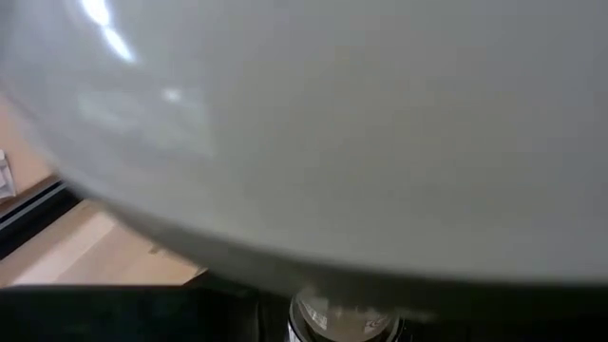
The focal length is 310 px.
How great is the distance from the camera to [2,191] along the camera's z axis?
0.266 m

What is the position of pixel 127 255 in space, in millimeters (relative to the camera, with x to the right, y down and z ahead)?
(-124, 56, 211)

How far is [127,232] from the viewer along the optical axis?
8.97 inches

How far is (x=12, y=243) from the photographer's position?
0.724ft

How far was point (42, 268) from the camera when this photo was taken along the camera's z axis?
0.666 ft

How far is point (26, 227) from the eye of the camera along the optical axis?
0.756 feet

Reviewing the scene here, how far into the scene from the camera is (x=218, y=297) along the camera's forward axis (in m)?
0.039

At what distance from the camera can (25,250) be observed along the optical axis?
0.216 m

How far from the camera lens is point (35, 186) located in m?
0.283

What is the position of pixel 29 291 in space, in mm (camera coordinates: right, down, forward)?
(-32, 13, 35)

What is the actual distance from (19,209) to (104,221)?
6.6 centimetres

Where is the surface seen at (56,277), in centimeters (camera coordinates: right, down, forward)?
(-16.2, 6.7, 19.7)

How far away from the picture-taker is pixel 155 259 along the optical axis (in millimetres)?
207
